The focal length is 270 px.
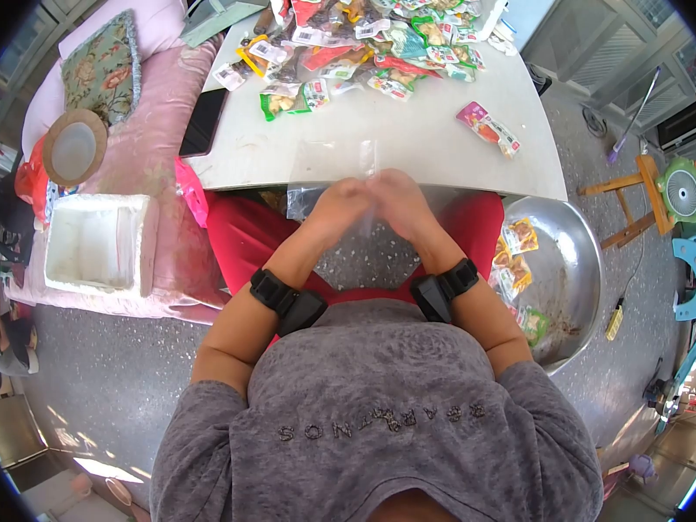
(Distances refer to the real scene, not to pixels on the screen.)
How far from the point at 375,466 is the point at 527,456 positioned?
0.112 meters

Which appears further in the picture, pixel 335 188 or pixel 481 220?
pixel 481 220

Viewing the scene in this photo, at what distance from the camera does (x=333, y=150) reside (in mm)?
421

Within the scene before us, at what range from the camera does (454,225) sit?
1.397ft

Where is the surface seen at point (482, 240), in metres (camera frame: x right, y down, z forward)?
(0.241, -0.037, 0.436)

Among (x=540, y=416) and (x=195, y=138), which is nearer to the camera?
(x=540, y=416)

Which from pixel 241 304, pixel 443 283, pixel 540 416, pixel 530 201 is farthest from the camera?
pixel 530 201

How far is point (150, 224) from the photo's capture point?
43.5 centimetres

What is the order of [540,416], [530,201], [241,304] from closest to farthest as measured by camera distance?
[540,416], [241,304], [530,201]

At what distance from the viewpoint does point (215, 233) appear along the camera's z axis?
0.450 metres

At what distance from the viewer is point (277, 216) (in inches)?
21.64

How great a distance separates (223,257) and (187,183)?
164 millimetres

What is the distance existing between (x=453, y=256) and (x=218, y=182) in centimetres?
40.5

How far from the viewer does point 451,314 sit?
0.326m

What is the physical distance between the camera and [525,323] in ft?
2.719

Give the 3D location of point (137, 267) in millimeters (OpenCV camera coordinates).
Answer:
(-422, 13, 408)

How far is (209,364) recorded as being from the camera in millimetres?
262

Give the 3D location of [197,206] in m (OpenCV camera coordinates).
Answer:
(-0.276, -0.100, 0.426)

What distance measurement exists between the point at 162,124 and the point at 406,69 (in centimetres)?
58.1

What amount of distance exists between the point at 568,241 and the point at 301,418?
3.771ft

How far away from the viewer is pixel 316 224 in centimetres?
32.0

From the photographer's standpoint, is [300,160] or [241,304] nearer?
[241,304]

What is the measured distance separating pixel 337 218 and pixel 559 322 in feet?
3.484
